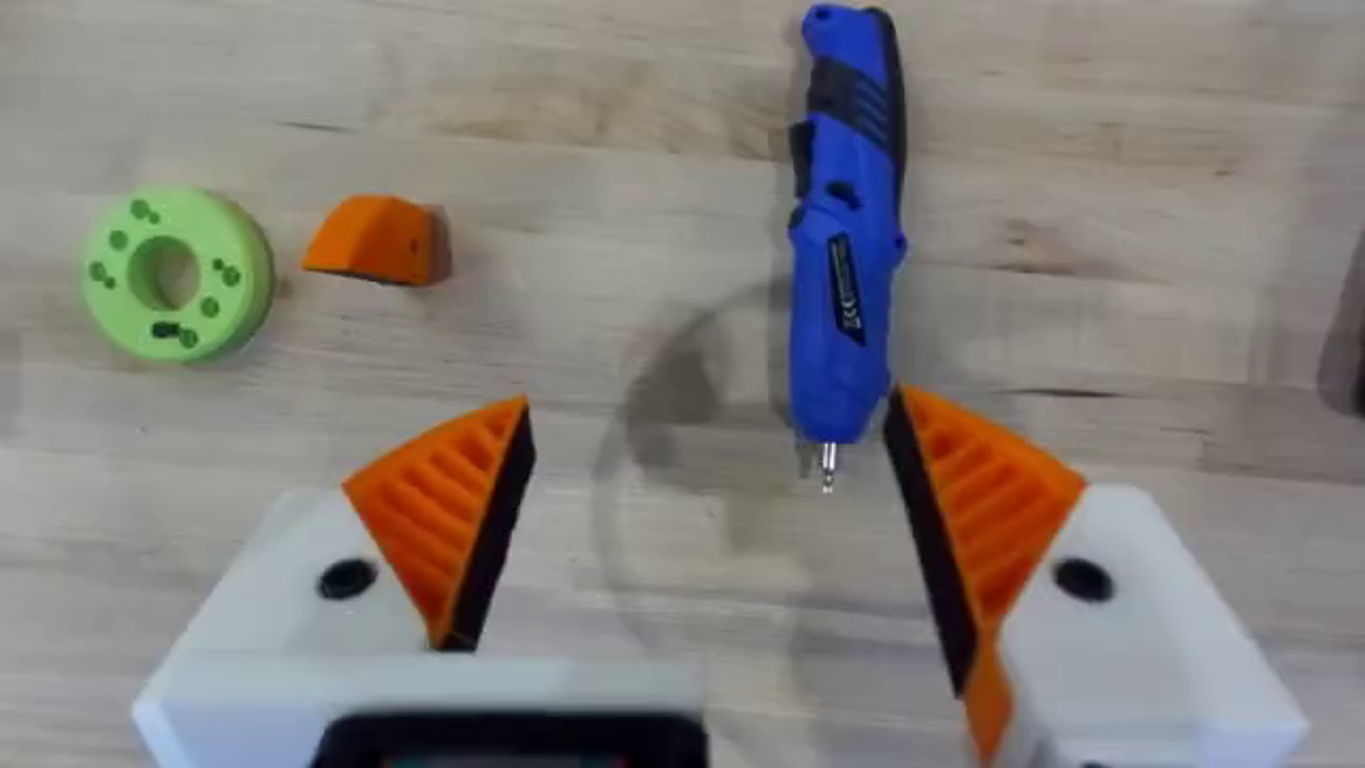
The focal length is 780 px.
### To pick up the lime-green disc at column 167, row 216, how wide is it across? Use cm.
Approximately 9.3 cm.

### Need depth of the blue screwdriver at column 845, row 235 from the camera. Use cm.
Approximately 35.4 cm.

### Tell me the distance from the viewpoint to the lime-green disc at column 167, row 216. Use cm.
Approximately 39.1 cm.

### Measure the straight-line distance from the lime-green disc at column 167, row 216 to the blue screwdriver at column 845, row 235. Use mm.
Approximately 336 mm.

